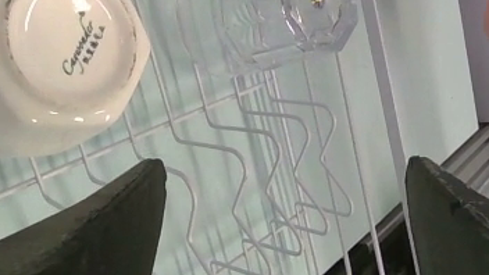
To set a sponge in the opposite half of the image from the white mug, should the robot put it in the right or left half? right
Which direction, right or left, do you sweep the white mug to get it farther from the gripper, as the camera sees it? left
